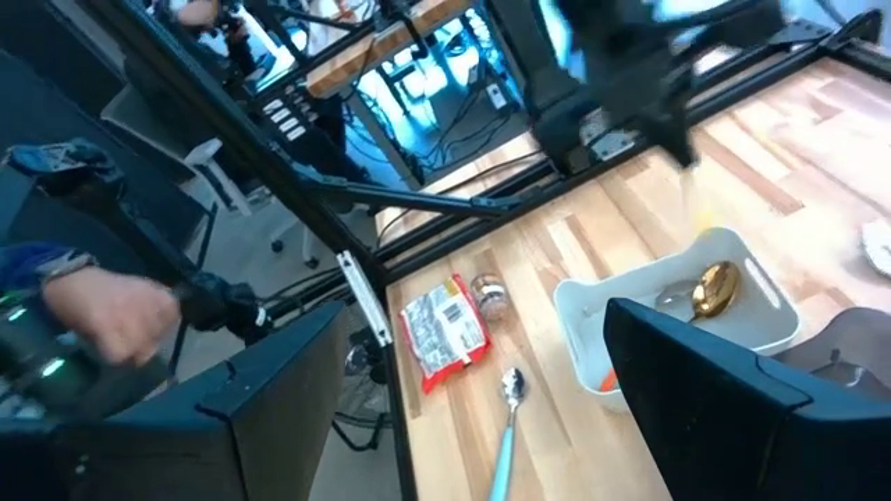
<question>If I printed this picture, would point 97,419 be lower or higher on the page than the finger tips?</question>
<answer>lower</answer>
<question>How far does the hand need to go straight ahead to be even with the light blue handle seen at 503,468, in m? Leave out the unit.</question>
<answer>0.274</answer>
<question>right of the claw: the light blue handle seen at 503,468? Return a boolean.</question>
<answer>true</answer>
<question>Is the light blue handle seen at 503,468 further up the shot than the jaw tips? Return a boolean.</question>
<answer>false</answer>
